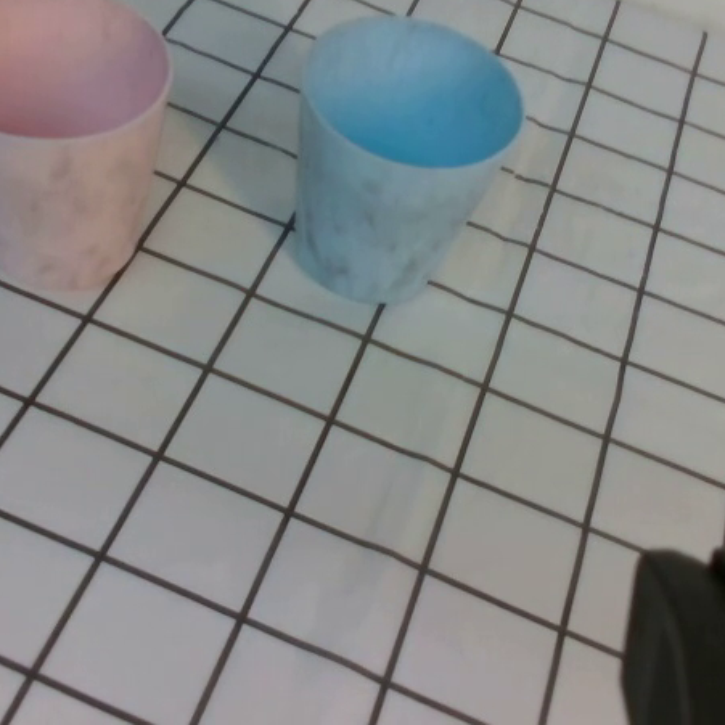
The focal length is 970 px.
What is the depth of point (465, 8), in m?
0.51
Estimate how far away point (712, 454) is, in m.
0.38
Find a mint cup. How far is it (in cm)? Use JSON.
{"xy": [412, 114], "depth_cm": 37.6}
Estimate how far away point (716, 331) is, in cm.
41.5
